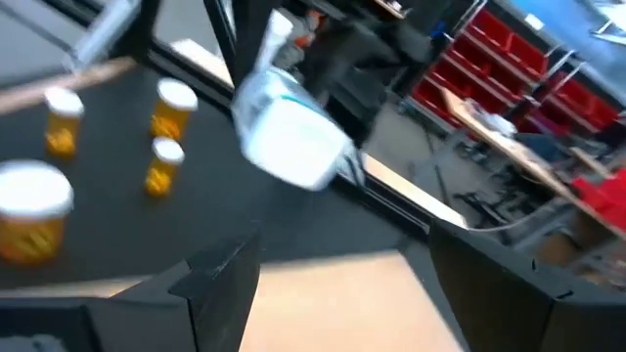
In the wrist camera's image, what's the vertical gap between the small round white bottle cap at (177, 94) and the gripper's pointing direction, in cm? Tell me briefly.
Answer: 1.4 cm up in the wrist view.
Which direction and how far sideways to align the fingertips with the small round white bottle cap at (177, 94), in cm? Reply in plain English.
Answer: Roughly 18.2 cm left for the small round white bottle cap at (177, 94).
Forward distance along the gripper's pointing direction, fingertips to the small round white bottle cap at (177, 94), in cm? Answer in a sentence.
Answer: That'd be 30.8 cm.
